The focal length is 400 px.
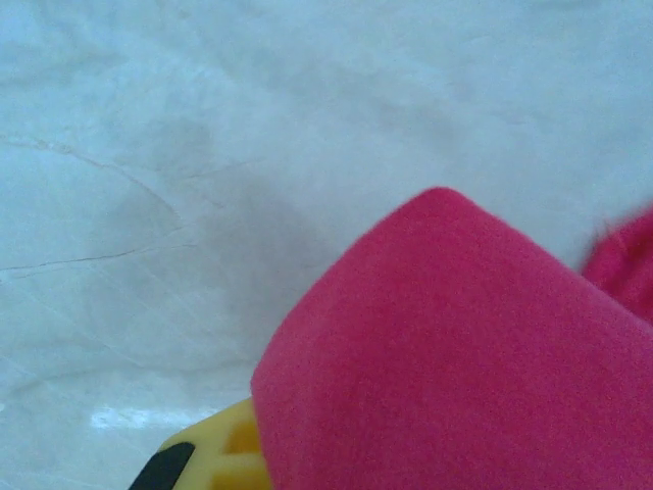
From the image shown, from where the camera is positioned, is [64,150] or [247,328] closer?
[64,150]

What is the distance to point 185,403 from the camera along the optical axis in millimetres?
171

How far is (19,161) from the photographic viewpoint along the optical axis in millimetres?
132

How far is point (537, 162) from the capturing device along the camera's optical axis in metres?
0.209

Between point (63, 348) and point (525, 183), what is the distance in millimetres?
225

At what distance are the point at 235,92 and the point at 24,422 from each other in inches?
5.82

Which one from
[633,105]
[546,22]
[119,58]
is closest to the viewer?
[119,58]

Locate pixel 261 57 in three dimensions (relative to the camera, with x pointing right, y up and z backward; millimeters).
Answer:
(-22, 71, -151)

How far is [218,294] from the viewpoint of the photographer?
0.165m

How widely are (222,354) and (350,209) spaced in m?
0.084

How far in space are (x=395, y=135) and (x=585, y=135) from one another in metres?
0.119

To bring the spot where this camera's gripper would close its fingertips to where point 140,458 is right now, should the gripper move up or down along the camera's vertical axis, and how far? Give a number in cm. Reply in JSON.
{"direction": "down", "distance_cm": 5.5}

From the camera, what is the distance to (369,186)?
178mm

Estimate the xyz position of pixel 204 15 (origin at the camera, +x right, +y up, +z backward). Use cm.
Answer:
(-4.1, 8.2, -14.1)

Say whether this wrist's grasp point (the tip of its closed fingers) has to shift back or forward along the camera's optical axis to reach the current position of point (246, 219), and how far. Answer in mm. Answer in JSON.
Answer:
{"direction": "forward", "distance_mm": 70}

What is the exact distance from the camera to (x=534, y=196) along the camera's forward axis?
0.214m

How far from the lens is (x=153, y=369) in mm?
163

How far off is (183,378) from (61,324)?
2.00 inches

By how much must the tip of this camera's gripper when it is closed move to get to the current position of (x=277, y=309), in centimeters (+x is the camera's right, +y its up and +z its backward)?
(-2.0, 0.7, -8.3)

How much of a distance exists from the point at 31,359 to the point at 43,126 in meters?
0.084

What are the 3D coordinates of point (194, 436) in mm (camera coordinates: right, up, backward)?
(-21, -31, -65)

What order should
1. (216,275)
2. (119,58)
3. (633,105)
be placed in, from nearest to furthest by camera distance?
(119,58) → (216,275) → (633,105)

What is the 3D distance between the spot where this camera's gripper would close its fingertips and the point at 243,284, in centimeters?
8.5

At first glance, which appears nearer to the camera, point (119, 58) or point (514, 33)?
point (119, 58)

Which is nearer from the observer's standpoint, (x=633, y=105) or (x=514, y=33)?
(x=514, y=33)

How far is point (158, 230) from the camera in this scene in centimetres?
15.2

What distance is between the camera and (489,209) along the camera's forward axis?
0.205 meters
